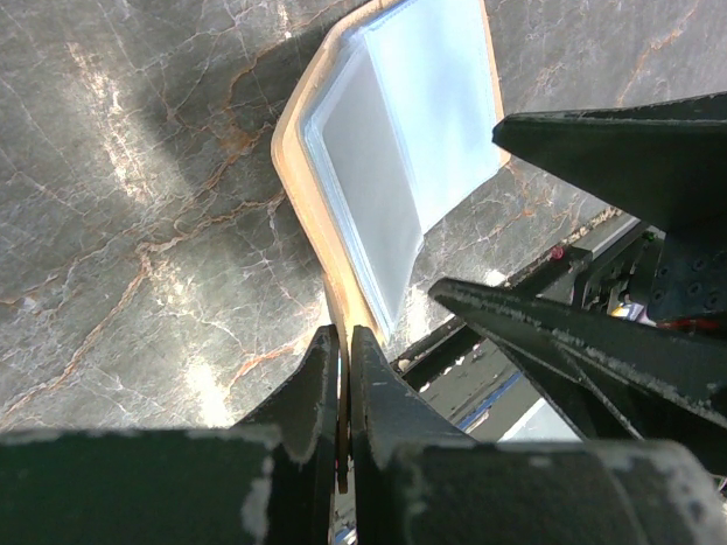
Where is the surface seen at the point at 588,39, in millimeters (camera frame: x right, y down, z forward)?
(132, -137, 297)

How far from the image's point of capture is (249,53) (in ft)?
0.519

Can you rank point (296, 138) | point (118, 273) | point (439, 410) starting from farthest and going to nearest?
point (439, 410) → point (118, 273) → point (296, 138)

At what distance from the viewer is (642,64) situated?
1.182 feet

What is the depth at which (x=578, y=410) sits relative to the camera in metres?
0.162

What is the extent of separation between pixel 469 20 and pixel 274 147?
0.451 feet

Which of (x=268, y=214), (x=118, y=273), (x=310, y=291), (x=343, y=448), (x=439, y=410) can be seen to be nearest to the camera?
(x=343, y=448)

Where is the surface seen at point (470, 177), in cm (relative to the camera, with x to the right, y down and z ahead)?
(5.3, -4.7, 25.4)

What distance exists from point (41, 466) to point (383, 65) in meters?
0.180

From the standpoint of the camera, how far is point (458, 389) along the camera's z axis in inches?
13.00

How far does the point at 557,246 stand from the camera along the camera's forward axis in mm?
364

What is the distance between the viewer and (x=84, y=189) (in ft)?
0.454

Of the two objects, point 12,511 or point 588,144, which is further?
point 588,144

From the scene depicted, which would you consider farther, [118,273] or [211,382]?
[211,382]

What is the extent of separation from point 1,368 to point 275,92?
0.385ft

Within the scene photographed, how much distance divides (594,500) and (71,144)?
0.476ft

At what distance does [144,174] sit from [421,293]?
158 millimetres

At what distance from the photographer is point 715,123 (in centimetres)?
14.3

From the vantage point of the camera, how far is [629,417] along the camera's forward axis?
0.463 feet

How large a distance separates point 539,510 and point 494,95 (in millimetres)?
247

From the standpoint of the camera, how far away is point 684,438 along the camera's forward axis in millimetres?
137

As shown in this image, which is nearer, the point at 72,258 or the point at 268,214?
the point at 72,258

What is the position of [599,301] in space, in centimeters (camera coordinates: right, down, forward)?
(19.9, 2.5, 43.0)
